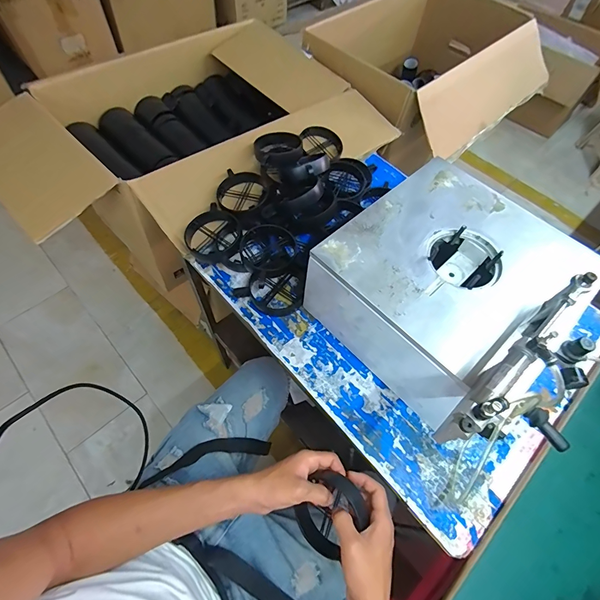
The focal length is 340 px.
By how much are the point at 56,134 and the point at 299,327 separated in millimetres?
782

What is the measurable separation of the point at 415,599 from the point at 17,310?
154.5 cm

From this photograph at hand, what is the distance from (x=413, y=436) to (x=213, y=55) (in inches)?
43.35

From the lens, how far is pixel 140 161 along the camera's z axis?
93.7cm

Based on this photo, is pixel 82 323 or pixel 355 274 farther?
pixel 82 323

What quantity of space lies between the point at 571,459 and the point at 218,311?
3.247ft

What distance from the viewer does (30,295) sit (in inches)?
52.91

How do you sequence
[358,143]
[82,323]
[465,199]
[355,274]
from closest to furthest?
[355,274] → [465,199] → [358,143] → [82,323]

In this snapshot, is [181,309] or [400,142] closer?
[400,142]

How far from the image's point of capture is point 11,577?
261 mm

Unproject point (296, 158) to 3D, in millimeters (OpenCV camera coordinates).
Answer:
(-7, -284, 694)

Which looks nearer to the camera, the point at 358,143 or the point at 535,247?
the point at 535,247

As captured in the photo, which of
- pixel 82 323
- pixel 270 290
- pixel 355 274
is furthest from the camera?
pixel 82 323

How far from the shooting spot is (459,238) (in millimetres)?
514

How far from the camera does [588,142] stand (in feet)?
6.460

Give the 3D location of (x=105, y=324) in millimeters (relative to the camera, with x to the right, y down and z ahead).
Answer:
(-768, 96, 1349)

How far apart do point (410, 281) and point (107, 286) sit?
1.328 metres

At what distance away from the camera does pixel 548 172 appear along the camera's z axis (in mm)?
1920

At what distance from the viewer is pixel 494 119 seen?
101.8cm

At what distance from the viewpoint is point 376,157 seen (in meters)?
0.794

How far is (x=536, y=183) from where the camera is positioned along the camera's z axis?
1.875m

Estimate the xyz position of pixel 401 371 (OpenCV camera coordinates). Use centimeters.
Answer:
(14.3, 10.1, 48.7)

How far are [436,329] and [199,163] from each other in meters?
0.551
